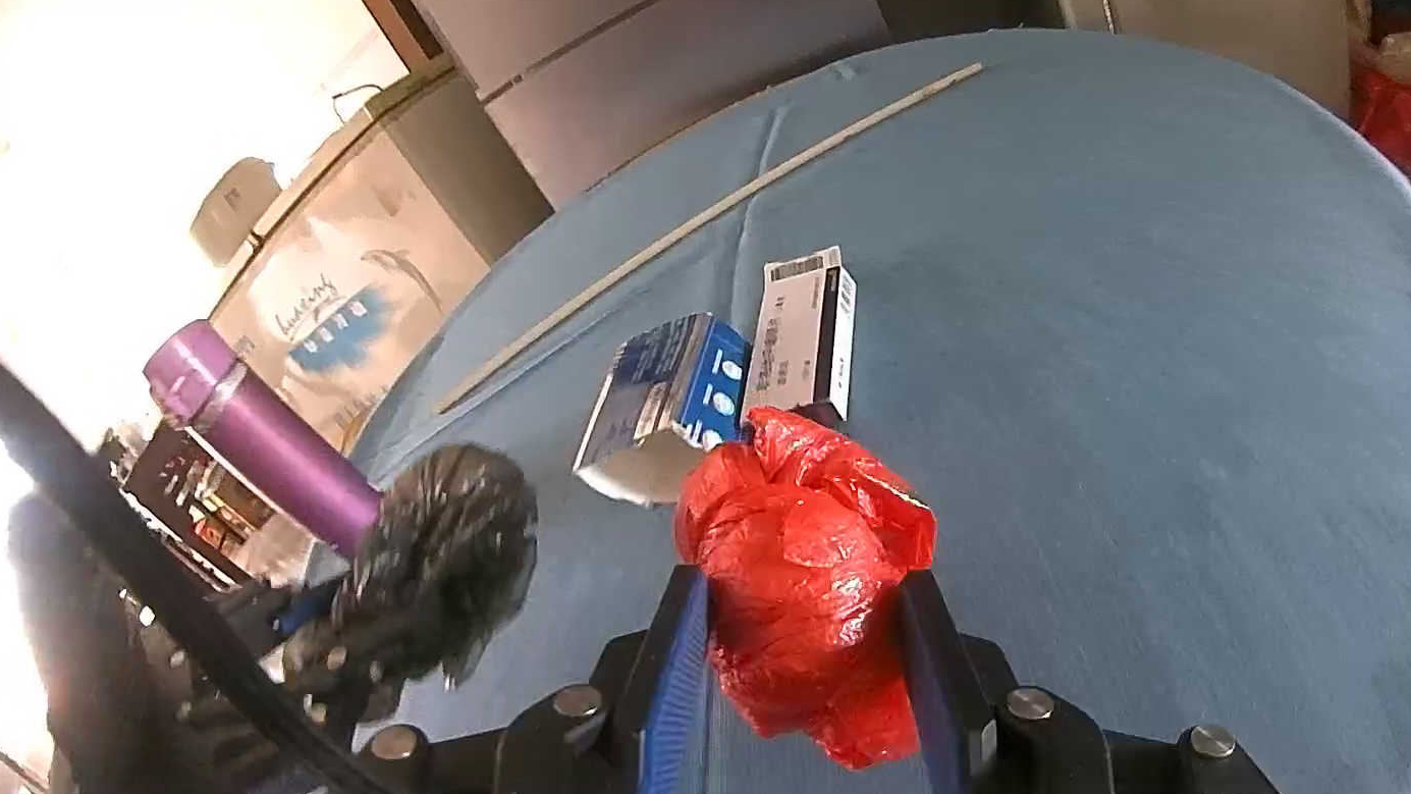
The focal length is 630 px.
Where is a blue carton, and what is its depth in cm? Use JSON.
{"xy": [668, 401], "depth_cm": 26.6}
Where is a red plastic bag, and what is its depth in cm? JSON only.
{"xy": [804, 534], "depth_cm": 11.9}
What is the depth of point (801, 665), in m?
0.111
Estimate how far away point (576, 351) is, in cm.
42.5
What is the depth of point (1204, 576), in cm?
16.2
